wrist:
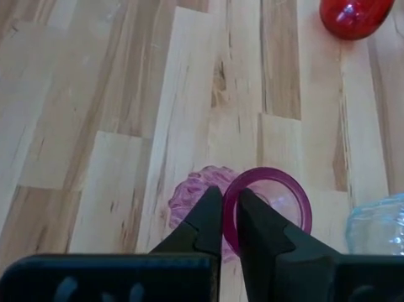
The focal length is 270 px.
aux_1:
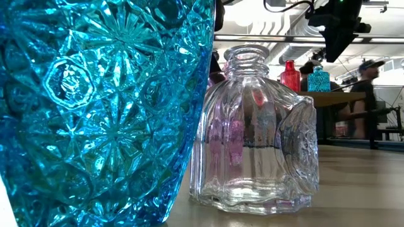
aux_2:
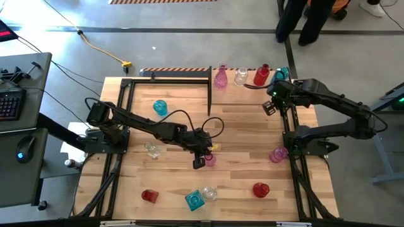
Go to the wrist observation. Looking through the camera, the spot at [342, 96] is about 28 centimetres away.
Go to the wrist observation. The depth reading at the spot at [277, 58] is 27 centimetres.
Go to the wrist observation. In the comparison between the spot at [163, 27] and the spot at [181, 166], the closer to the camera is the spot at [181, 166].
